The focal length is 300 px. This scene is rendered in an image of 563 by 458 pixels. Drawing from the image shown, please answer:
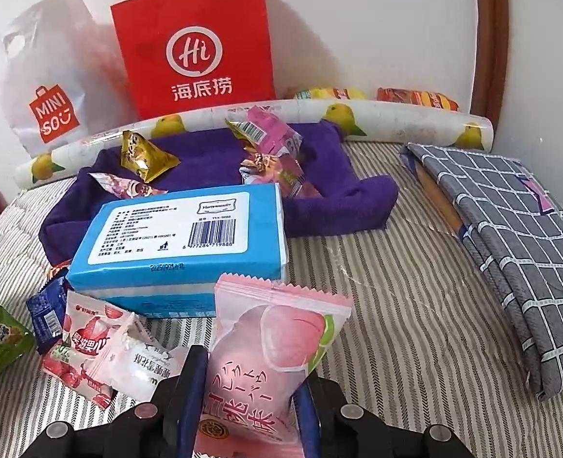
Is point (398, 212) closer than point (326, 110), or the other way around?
point (398, 212)

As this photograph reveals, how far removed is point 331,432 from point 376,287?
6.85 inches

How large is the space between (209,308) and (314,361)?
0.124 m

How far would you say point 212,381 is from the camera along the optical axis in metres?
0.095

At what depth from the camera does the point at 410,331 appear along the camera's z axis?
0.195m

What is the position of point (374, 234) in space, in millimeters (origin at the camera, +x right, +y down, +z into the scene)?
(89, 3, 278)

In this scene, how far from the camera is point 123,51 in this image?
0.361 meters

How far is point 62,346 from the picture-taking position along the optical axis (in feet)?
0.523

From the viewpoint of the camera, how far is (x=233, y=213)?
20.4 centimetres

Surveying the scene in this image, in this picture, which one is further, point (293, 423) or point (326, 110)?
point (326, 110)

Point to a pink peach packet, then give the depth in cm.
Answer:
[268,366], 9.2 cm

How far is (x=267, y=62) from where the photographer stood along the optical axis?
0.407 meters

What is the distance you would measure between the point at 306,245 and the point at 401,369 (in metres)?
0.135

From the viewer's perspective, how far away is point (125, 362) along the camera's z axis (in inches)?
5.89

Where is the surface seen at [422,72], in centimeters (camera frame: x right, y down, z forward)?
(30.4, -34.4, 52.4)

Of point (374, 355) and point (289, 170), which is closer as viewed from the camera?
point (374, 355)

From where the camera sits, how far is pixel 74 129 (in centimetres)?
39.6

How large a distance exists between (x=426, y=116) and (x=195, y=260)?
43.3 centimetres
